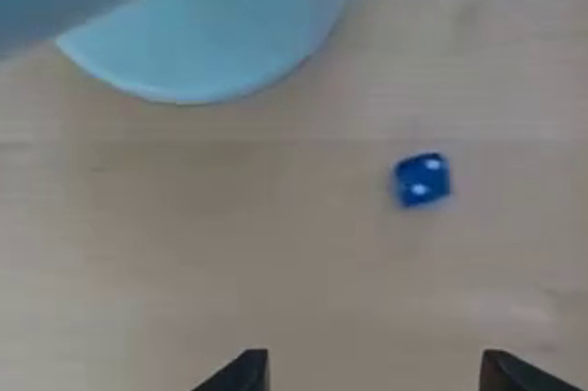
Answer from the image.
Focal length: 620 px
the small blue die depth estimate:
18 cm
